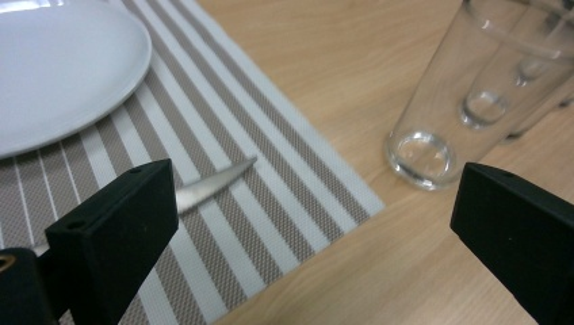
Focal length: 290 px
Q1. depth from camera for point column 469, row 140
(in millimetres)
A1. Looks like 167 millimeters.

Q2. depth from camera for point column 125, row 134
(in millimetres)
A2. Looks like 208 millimeters.

Q3. depth from camera for point column 347, row 31
(in millimetres)
A3. Looks like 330 millimeters.

